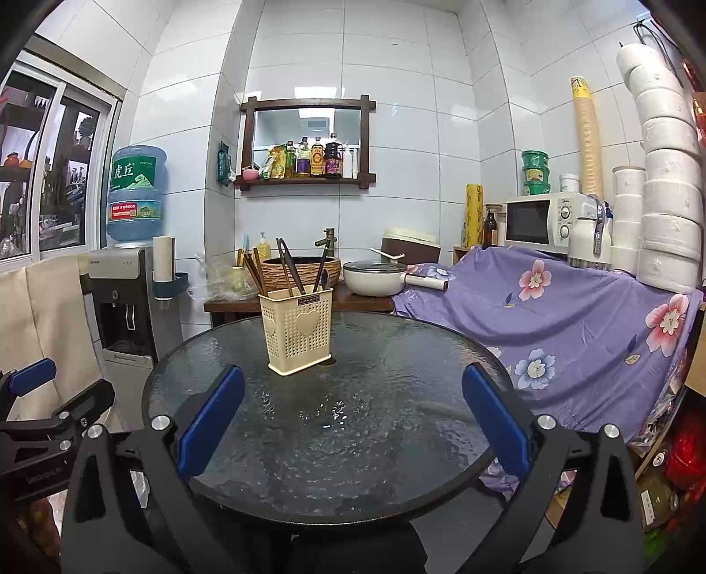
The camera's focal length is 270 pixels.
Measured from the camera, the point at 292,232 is 147.5cm away.
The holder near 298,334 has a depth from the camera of 52.1cm.
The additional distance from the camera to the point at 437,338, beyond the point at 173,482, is 67.1cm.
